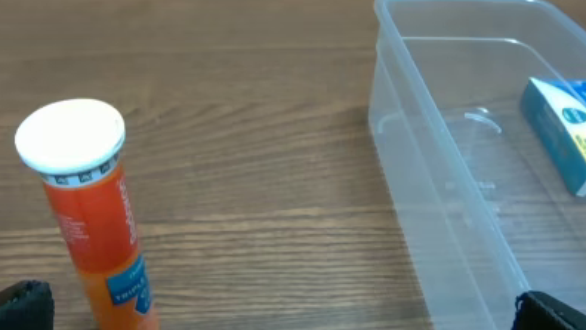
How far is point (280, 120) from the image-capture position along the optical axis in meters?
0.388

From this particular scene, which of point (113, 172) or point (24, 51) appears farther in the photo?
point (24, 51)

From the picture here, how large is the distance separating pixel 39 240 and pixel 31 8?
12.88 inches

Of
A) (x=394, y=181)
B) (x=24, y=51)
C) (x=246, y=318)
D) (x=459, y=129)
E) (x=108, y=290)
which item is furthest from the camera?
(x=24, y=51)

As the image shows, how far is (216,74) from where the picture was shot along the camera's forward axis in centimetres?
42.8

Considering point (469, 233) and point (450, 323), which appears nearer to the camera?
point (469, 233)

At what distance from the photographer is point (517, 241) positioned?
12.30 inches

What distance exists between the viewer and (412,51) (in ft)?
1.129

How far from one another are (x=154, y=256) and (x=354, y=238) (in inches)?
4.82

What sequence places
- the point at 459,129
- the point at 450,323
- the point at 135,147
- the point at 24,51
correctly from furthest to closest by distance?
1. the point at 24,51
2. the point at 459,129
3. the point at 135,147
4. the point at 450,323

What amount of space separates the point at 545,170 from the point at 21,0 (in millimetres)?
538

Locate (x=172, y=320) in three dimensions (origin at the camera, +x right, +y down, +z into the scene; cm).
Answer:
(-6.4, 8.2, 25.8)

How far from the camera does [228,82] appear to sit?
1.382 ft

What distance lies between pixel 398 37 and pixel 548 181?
0.525ft

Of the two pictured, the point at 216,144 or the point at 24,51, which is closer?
the point at 216,144

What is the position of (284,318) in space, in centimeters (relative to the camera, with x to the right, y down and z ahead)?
(-0.5, 8.3, 26.4)

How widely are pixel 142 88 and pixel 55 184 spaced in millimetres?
269

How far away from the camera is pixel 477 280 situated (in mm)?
204

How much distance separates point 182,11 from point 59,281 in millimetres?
340

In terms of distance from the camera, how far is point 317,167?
35.0 centimetres

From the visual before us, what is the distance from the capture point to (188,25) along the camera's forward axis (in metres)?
0.491

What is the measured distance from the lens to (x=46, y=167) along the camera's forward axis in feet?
0.480

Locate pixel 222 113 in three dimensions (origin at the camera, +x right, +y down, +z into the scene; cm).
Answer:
(-5.7, -4.2, 38.9)
